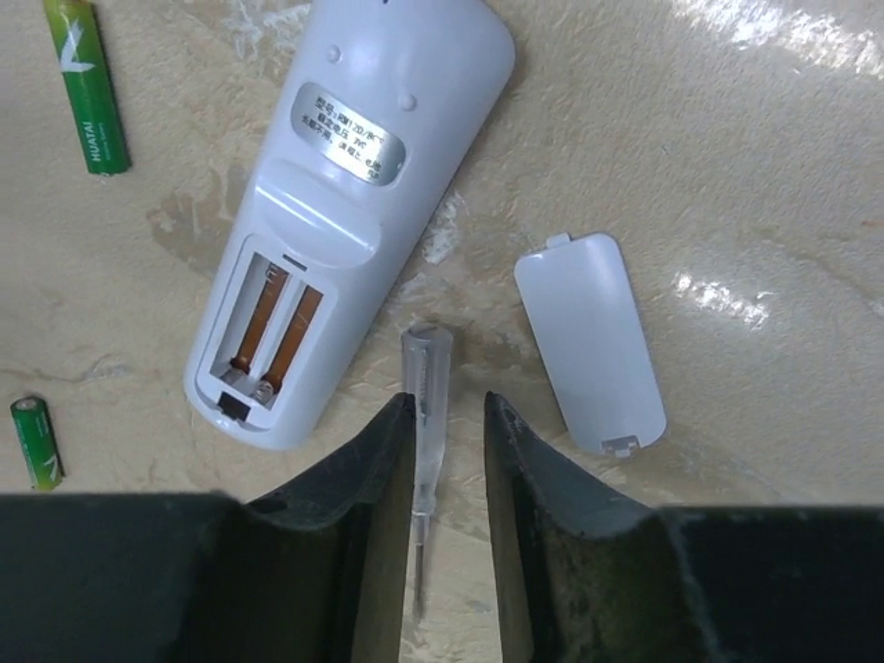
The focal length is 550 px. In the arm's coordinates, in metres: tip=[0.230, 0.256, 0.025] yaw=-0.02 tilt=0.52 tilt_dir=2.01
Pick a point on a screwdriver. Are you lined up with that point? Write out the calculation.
Screwdriver: pixel (428, 344)
Where the gripper would land: (462, 377)
Gap right in the picture: about -0.008 m
Gap up in the picture: about 0.014 m
Picture right, in the arm's axes = (cos(yaw), sin(yaw)) = (cos(-0.02), sin(-0.02)) = (1.000, -0.020)
Picture up, in the arm's axes = (-sin(yaw), cos(yaw)) = (0.020, 1.000)
Move = gap right * picture right + gap up * picture up = -0.008 * (1.000, -0.020) + 0.014 * (0.020, 1.000) = (-0.008, 0.014) m
Target = tip + move = (0.230, 0.256) + (-0.008, 0.014) = (0.222, 0.270) m
Distance to move = sqrt((-0.008)^2 + 0.014^2) = 0.016 m
Lined up (within 0.02 m)? 0.016 < 0.02, so yes
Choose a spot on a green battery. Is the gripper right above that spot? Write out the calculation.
Green battery: pixel (87, 113)
Where the gripper would land: (462, 377)
Gap right in the picture: about -0.101 m
Gap up in the picture: about 0.074 m
Picture right, in the arm's axes = (cos(yaw), sin(yaw)) = (cos(-0.02), sin(-0.02)) = (1.000, -0.020)
Picture up, in the arm's axes = (-sin(yaw), cos(yaw)) = (0.020, 1.000)
Move = gap right * picture right + gap up * picture up = -0.101 * (1.000, -0.020) + 0.074 * (0.020, 1.000) = (-0.100, 0.076) m
Target = tip + move = (0.230, 0.256) + (-0.100, 0.076) = (0.130, 0.332) m
Distance to move = sqrt((-0.100)^2 + 0.076^2) = 0.126 m
Lined up (within 0.02 m)? 0.126 >= 0.02, so no
